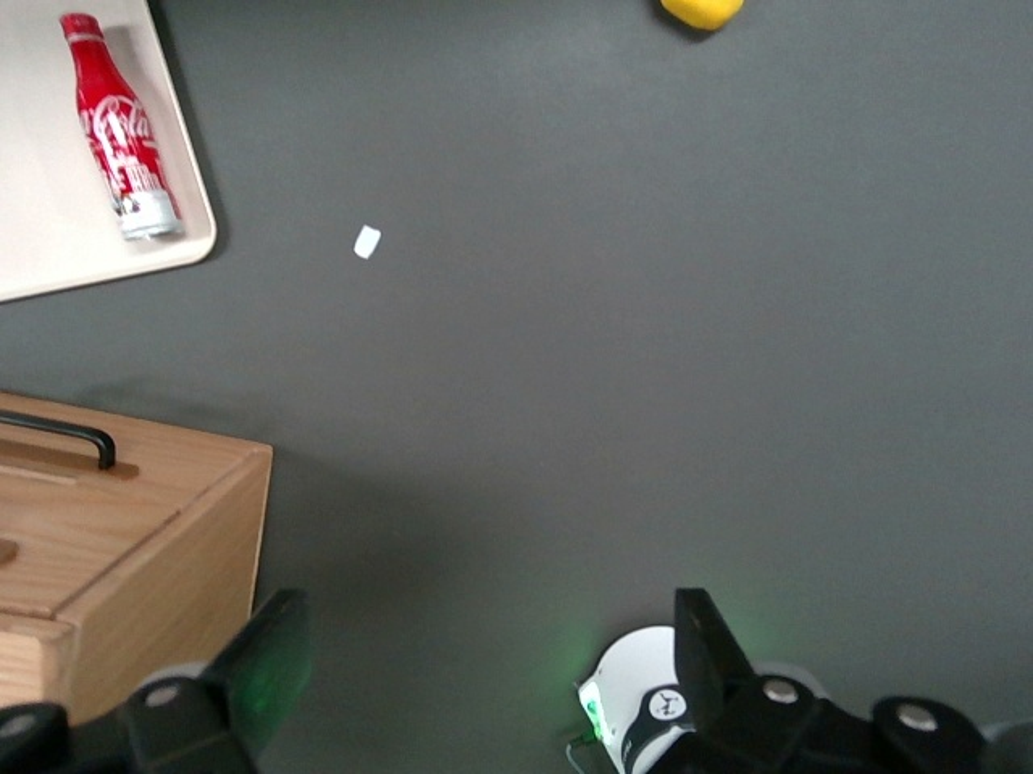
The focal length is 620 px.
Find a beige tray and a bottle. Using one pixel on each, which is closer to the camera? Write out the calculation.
Beige tray: pixel (62, 241), depth ≈ 60.2 cm
Bottle: pixel (117, 124), depth ≈ 54.6 cm
Compare the depths: 54.6 < 60.2
Closer to the camera: bottle
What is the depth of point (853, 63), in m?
0.60
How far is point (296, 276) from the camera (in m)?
0.62
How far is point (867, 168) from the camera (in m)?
0.63
